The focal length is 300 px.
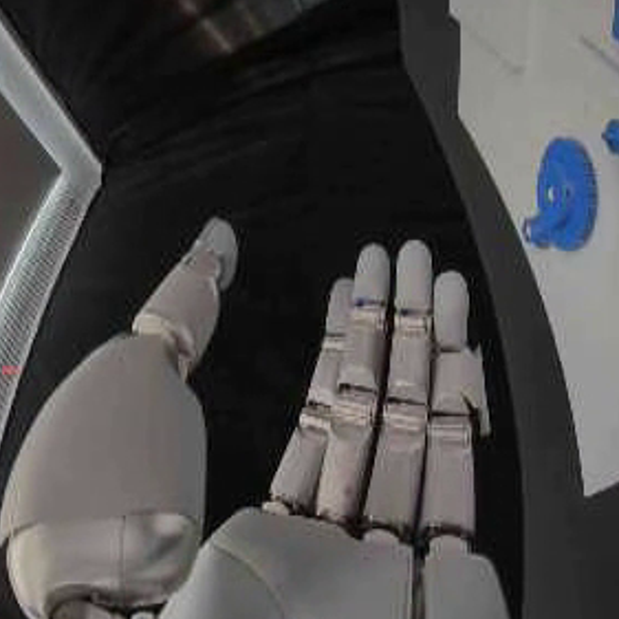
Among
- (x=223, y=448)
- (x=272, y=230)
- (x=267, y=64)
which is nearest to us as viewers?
(x=223, y=448)

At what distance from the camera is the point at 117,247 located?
3.503ft

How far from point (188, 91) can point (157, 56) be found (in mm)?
215

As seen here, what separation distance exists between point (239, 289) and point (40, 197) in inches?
51.38

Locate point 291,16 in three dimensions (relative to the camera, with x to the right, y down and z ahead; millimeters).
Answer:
(-26, -980, 1040)

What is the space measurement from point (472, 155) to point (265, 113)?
1.016 metres

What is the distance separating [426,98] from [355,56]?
0.826m

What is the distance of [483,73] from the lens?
243 mm

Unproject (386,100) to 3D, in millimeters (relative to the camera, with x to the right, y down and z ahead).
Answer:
(292, -593, 974)

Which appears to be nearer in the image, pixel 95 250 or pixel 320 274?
pixel 320 274

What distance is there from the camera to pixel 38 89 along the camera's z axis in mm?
1021

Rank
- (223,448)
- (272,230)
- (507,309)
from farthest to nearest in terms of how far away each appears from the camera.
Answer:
(272,230)
(223,448)
(507,309)

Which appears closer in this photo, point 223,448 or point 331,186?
point 223,448

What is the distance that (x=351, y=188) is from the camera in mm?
839

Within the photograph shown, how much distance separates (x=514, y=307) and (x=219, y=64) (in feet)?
4.717

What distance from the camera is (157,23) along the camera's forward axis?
101.0 cm

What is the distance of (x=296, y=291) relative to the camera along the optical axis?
74.0 centimetres

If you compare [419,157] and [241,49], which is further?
[241,49]

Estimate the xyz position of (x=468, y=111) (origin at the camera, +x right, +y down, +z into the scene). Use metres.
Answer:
(0.194, -0.187, 0.308)

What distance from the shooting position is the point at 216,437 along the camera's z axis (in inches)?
24.84

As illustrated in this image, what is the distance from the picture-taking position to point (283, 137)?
1026mm

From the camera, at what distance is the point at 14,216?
965 millimetres

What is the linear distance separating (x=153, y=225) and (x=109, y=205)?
0.472 metres
